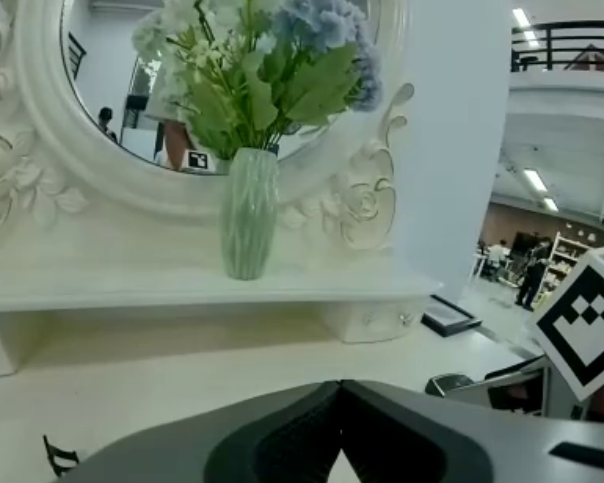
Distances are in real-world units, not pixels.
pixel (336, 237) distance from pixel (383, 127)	19.9 cm
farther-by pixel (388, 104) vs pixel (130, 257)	9.2 cm
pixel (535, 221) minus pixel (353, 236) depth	281.5 cm
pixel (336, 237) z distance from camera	38.1 cm
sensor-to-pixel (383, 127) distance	36.2 cm
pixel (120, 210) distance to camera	24.5 cm
